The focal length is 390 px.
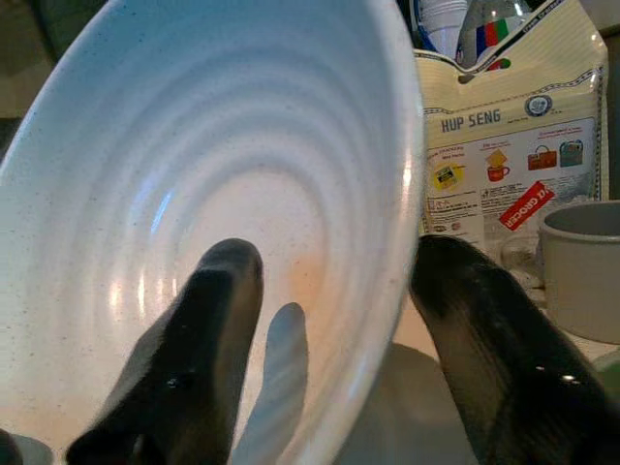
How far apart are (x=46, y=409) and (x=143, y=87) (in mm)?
124

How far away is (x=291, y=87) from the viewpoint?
12.7cm

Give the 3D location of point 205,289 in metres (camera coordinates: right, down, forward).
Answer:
(-0.020, 0.012, 0.077)

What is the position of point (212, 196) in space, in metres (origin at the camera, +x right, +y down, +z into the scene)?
(-0.039, -0.012, 0.158)

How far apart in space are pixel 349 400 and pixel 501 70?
361 millimetres

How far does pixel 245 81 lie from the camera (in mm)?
140

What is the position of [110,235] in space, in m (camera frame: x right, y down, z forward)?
(-0.086, 0.004, 0.169)

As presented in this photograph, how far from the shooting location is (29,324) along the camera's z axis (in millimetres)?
148

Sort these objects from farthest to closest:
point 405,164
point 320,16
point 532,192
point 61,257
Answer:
point 532,192, point 61,257, point 320,16, point 405,164

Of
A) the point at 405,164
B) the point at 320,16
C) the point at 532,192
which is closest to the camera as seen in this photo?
the point at 405,164

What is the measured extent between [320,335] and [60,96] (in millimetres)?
136

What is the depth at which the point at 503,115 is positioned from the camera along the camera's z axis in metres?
0.306

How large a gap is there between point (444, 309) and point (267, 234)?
0.244ft

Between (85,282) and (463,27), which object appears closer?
(85,282)

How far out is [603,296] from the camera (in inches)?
10.56

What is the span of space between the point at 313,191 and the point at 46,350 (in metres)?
0.119

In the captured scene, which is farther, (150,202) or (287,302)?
(150,202)

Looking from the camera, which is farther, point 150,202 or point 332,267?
point 150,202

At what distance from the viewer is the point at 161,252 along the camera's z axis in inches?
6.64

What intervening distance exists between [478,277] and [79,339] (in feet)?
0.504

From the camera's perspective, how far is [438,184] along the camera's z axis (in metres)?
0.340

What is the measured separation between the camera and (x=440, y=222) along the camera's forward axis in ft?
1.156

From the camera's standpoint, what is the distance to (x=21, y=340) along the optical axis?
5.69 inches
